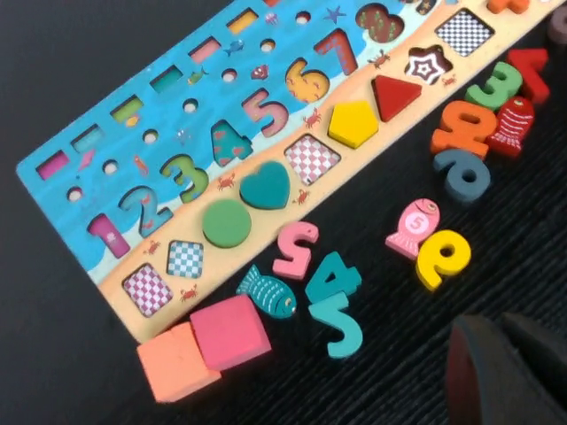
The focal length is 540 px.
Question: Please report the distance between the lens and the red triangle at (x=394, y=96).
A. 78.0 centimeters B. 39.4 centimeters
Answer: B. 39.4 centimeters

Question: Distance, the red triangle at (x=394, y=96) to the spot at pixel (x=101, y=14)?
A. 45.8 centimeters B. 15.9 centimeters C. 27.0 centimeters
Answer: C. 27.0 centimeters

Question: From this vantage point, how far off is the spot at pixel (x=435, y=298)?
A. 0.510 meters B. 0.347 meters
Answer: B. 0.347 meters

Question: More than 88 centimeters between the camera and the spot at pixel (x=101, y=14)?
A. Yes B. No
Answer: B. No

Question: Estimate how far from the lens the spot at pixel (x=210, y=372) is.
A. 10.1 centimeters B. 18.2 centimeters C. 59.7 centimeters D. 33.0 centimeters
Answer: D. 33.0 centimeters

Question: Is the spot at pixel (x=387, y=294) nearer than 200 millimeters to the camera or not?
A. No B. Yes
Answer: A. No

